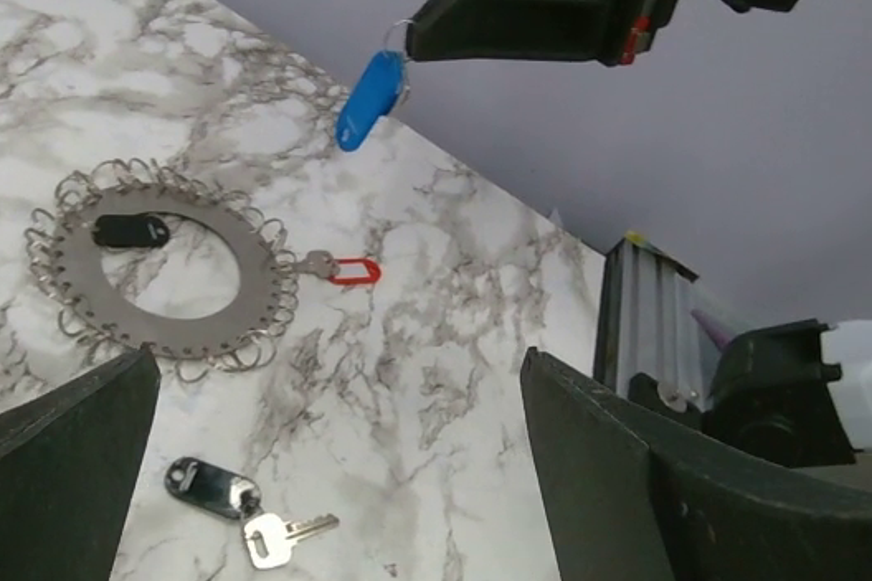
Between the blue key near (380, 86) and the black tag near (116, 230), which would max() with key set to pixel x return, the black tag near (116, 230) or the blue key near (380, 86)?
the blue key
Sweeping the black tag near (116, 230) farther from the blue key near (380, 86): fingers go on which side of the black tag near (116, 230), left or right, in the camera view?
right
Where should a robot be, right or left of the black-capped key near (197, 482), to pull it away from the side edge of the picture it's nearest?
right
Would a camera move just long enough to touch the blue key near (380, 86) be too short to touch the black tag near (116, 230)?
yes
